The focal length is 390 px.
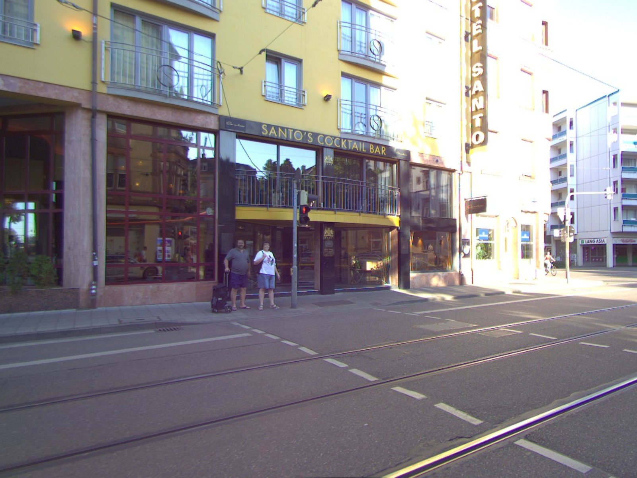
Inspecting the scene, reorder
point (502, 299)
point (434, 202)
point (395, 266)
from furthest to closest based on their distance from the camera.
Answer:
point (434, 202)
point (395, 266)
point (502, 299)

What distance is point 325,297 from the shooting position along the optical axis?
12.4 metres

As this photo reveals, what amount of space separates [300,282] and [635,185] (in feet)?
149

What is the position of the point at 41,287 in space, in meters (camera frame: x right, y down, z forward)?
(-6.68, 1.12, 9.98)

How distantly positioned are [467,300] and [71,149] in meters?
11.6

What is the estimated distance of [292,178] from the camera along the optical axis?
1130cm

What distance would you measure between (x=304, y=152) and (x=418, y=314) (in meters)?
7.10

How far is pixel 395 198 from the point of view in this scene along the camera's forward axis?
15319mm

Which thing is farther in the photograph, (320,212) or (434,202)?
(434,202)

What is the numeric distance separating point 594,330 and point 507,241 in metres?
13.3

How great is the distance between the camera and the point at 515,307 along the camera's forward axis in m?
10.1

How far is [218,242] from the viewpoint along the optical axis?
11.7 metres

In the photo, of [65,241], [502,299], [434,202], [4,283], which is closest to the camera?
[4,283]

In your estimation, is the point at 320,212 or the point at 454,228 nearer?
the point at 320,212

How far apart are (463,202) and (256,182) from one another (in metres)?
9.55

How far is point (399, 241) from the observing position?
15.3 m

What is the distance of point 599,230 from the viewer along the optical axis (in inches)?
1644

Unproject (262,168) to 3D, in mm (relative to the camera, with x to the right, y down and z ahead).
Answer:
(-1818, -2211, 13009)

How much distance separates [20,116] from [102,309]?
550 cm

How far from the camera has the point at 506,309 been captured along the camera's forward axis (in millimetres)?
9787

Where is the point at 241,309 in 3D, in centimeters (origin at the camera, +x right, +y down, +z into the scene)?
(-202, 179, 1050)

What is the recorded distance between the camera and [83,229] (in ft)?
33.8

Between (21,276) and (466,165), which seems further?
(466,165)
